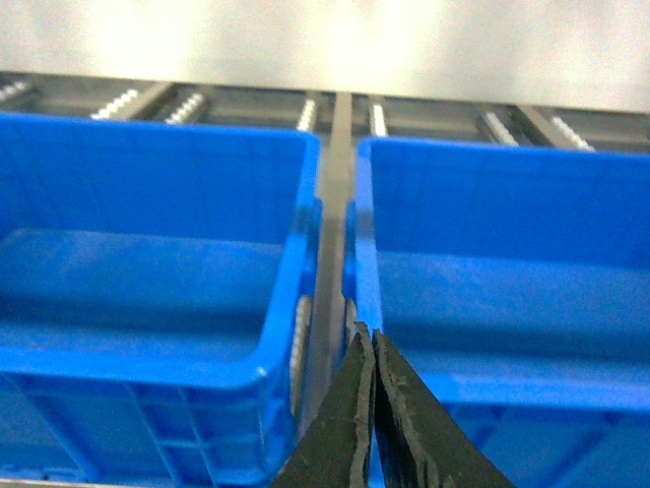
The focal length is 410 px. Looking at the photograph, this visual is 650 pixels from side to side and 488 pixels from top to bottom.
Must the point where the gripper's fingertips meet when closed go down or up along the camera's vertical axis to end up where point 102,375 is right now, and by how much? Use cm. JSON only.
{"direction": "down", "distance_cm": 3.8}

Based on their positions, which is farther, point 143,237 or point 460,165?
point 143,237

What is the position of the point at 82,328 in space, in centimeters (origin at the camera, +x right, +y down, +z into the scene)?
(-26.6, 8.1, 43.7)

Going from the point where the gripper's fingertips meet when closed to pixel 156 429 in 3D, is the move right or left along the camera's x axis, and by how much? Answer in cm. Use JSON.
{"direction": "left", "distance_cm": 11.4}

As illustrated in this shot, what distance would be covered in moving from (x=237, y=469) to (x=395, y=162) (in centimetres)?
34.1

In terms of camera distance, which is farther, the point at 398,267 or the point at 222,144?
the point at 398,267

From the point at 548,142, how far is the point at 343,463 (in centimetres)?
95.1

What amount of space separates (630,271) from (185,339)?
56.6cm

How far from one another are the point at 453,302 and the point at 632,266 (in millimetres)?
267

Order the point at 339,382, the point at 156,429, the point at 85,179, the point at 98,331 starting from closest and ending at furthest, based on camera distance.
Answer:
1. the point at 339,382
2. the point at 156,429
3. the point at 98,331
4. the point at 85,179

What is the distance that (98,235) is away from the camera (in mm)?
539

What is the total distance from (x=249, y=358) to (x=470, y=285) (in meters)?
0.367

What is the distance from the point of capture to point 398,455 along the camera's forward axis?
0.244 feet

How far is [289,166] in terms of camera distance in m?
0.466

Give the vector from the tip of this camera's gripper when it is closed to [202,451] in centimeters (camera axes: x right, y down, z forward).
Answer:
(-8.9, 10.2, 15.5)

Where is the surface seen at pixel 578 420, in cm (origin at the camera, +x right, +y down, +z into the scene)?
(13.5, 9.1, 22.1)

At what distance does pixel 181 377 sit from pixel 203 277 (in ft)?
0.989

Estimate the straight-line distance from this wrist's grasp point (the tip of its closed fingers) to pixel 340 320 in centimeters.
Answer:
34.6

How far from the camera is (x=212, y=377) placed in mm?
206

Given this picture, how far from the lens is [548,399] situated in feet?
0.673

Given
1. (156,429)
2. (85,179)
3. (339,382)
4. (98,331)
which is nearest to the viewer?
(339,382)

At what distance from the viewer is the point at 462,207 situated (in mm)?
501

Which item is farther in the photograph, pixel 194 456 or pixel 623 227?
pixel 623 227

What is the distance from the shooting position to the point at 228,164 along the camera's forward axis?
1.536ft

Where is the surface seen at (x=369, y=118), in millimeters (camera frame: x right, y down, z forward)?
(96, -337, 1015)

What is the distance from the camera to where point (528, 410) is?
0.702 ft

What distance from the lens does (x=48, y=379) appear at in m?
0.215
